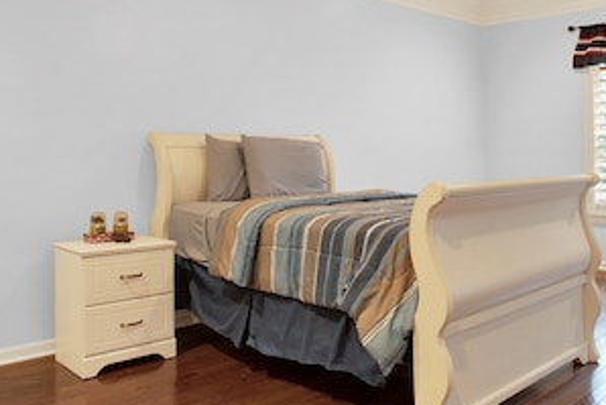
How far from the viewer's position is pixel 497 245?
252 cm

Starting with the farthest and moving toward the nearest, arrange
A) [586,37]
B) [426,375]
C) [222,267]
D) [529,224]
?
1. [586,37]
2. [222,267]
3. [529,224]
4. [426,375]

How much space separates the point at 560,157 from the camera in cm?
569

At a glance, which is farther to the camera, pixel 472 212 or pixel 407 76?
pixel 407 76

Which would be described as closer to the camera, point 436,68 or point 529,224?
point 529,224

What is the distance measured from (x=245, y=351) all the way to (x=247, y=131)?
59.1 inches

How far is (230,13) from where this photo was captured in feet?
13.8

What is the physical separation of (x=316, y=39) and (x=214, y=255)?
210 centimetres

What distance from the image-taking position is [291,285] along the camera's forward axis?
2.90m

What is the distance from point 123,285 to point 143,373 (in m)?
0.44

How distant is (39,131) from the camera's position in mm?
3441

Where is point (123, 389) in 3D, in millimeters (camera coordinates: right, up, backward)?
(-811, -845, -3037)

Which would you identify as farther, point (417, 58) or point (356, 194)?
point (417, 58)

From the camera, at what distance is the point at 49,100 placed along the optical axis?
3464mm

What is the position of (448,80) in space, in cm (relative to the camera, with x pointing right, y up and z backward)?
(139, 117, -585)

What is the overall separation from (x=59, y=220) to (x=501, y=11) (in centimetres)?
456

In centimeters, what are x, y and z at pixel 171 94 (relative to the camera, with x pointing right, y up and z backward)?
(-80, 68, -394)

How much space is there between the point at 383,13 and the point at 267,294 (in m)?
3.03

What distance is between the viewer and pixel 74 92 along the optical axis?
3.54 metres

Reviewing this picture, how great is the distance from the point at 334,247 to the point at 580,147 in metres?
3.75

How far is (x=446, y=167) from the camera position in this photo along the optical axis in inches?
231

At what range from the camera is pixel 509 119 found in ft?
19.9

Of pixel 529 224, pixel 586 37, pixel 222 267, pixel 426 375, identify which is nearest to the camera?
pixel 426 375
